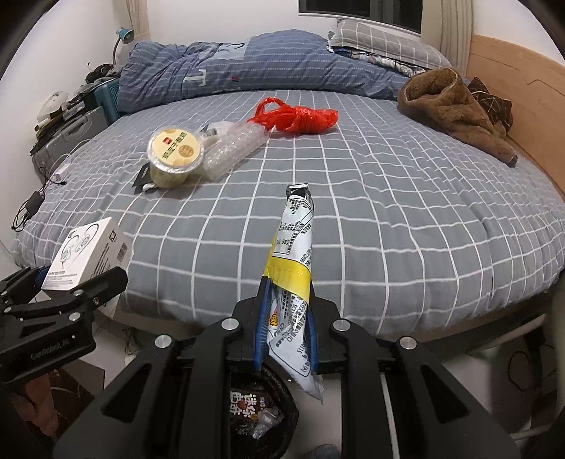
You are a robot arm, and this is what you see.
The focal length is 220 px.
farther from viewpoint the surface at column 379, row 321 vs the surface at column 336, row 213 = the surface at column 336, row 213
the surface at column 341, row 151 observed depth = 36.2cm
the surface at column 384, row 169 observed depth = 32.9cm
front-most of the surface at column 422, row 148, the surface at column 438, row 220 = the surface at column 438, row 220
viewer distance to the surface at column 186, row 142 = 27.9cm
